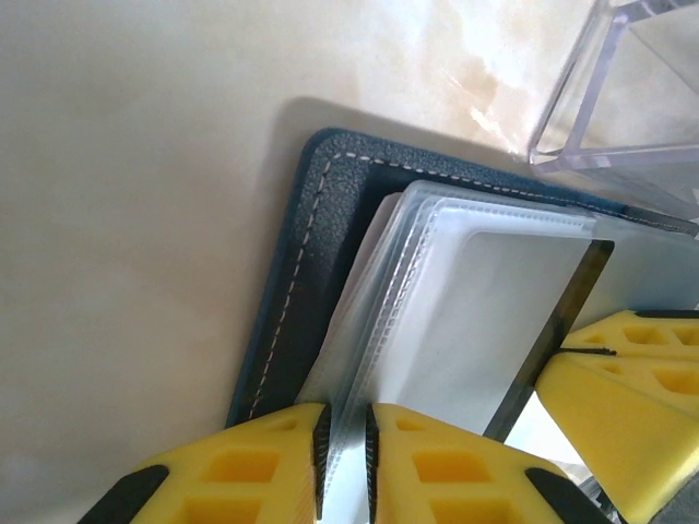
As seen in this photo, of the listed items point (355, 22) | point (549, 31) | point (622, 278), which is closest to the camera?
point (355, 22)

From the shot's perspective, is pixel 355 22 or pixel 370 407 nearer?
pixel 355 22

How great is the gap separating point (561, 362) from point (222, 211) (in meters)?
0.102

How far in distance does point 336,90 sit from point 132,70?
0.028m

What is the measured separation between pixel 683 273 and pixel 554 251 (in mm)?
90

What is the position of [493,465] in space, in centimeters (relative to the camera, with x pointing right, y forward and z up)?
(2.3, 6.5, -3.0)

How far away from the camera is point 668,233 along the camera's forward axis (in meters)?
0.136

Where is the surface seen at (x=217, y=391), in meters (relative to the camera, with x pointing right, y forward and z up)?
(-0.023, 0.079, -0.023)

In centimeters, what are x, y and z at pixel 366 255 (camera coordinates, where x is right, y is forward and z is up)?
(0.4, 7.4, 0.2)

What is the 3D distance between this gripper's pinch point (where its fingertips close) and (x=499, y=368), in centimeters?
4.5

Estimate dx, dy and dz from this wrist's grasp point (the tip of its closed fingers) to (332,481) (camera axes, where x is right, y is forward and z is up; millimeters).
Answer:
(-3, 2, -14)

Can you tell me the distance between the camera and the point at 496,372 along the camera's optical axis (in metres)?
0.112

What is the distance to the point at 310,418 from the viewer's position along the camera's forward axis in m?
0.080

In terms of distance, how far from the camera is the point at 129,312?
0.063 meters

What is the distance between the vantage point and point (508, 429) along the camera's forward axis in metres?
0.132

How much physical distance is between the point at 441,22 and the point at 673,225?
12.6cm

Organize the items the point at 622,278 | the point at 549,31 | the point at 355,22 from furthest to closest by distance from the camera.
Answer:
the point at 622,278 → the point at 549,31 → the point at 355,22

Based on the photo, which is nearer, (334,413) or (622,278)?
(334,413)

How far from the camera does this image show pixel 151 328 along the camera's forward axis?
66 millimetres

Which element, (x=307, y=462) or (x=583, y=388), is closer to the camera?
(x=307, y=462)

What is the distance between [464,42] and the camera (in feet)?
0.236

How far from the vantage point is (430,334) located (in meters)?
0.090

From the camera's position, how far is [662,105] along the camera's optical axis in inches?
4.49

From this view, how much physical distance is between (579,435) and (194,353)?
101 millimetres

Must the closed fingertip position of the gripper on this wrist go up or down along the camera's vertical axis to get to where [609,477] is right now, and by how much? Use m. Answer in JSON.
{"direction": "down", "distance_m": 0.018}

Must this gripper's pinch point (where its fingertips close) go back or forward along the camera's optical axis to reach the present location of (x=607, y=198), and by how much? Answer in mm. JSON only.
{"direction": "forward", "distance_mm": 25}
